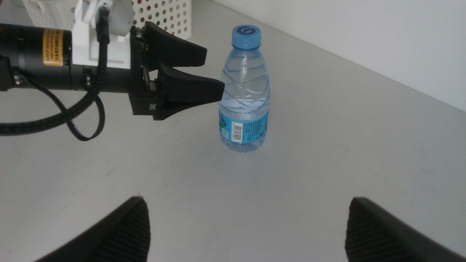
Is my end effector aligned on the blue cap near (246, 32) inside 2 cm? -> No
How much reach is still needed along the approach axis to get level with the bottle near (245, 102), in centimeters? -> About 28 cm.
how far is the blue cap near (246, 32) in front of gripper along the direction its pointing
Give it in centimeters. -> Looks like 27 cm.
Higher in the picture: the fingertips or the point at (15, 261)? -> In the picture, the fingertips appear higher than the point at (15, 261).
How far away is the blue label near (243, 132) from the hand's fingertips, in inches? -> 12 in away.
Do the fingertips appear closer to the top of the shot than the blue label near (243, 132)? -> No.
